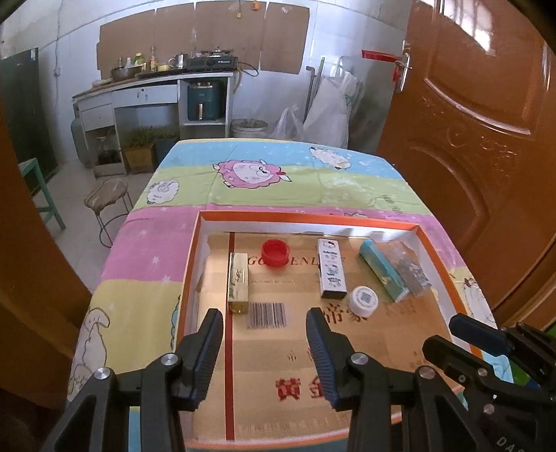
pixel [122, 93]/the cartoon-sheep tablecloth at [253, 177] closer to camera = cartoon-sheep tablecloth at [253, 177]
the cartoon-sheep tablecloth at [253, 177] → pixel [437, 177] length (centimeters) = 63.5
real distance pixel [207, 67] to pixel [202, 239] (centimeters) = 138.8
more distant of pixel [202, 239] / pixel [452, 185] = pixel [452, 185]
